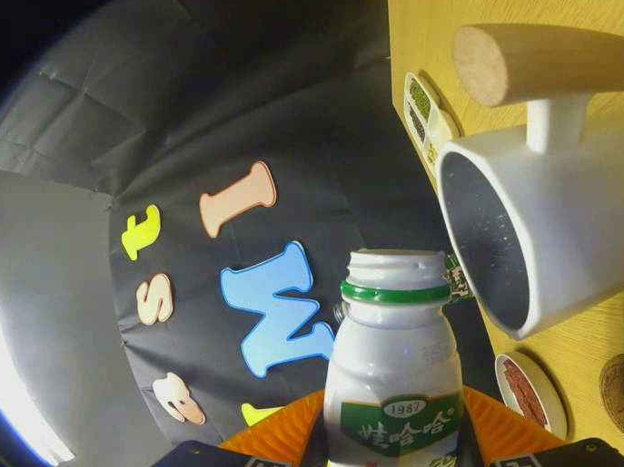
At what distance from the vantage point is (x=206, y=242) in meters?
0.927

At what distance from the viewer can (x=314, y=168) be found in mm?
850

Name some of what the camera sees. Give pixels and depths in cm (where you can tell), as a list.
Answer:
- white tray [428, 118]: 40.0 cm
- small white bottle [396, 385]: 8.3 cm
- wooden handle [561, 64]
- white cup [579, 213]: 5.7 cm
- small round dish [531, 393]

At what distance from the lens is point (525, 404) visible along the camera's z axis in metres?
0.304

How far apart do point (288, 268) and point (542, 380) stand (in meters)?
0.660

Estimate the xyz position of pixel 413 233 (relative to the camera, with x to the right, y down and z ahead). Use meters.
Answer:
(0.246, -0.003, 0.697)

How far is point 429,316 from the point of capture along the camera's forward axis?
91 mm

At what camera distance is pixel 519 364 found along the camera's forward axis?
0.284 m

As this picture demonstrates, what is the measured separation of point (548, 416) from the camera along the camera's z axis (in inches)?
7.92

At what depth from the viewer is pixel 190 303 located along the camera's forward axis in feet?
2.956

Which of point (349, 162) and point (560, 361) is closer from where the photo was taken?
point (560, 361)

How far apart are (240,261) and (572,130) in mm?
863

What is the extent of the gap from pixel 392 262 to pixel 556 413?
0.360 metres

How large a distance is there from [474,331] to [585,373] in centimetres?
41.9

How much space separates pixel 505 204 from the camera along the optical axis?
6.7 cm

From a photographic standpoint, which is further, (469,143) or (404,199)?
(404,199)

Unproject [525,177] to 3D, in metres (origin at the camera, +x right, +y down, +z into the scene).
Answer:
(0.056, -0.020, 0.065)

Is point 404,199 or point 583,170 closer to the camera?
point 583,170
